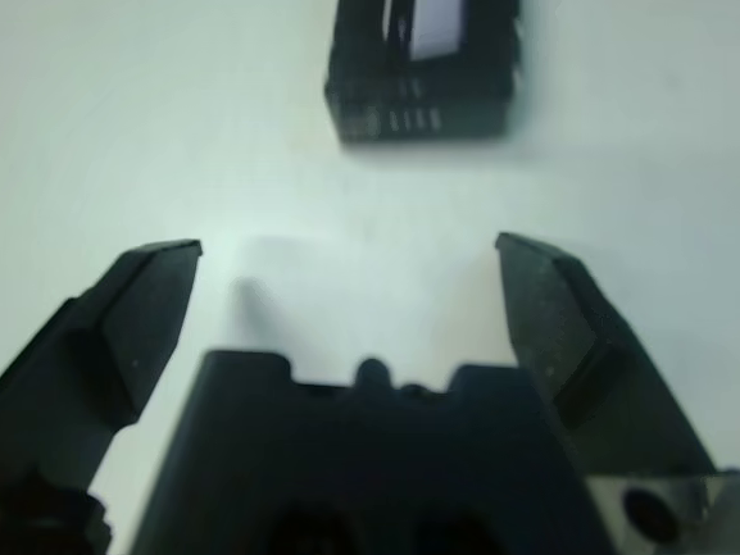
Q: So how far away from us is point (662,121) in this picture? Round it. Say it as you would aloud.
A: Thirteen centimetres
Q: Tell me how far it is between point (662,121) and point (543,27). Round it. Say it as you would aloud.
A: Five centimetres
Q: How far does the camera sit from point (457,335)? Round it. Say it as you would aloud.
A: Twelve centimetres
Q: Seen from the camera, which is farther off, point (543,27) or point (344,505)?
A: Point (543,27)
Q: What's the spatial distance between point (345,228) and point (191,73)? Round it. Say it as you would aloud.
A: Nine centimetres
